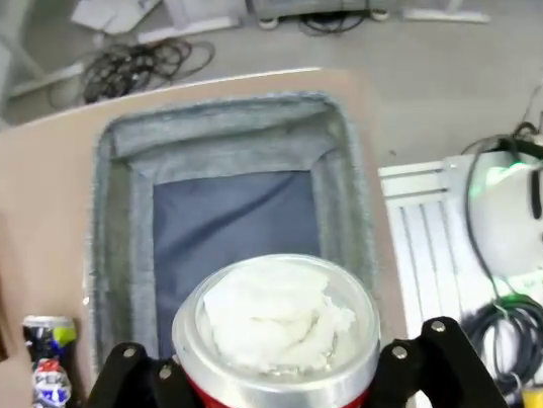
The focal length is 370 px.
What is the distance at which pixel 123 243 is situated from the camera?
330mm

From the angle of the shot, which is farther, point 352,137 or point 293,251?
point 293,251

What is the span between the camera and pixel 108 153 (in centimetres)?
30.3

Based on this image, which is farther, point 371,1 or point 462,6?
point 462,6

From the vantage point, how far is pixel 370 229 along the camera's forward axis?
26.3cm

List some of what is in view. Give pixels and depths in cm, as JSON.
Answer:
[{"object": "red can", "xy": [278, 331], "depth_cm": 9.4}]

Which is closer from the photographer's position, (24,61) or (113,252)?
(113,252)

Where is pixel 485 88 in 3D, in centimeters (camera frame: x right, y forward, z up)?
(94.3, 137.0, 51.4)

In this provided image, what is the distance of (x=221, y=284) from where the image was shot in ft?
0.355

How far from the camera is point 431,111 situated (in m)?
1.340

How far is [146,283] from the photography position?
13.07 inches

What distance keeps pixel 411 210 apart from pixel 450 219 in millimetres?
60

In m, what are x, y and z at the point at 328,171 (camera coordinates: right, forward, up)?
(0.053, 0.342, 0.031)

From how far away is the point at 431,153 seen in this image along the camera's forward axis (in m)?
1.299

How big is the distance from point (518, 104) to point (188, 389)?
5.805 feet

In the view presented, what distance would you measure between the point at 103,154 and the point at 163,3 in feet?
4.829

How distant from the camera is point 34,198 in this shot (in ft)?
1.210

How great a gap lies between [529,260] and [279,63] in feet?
4.040
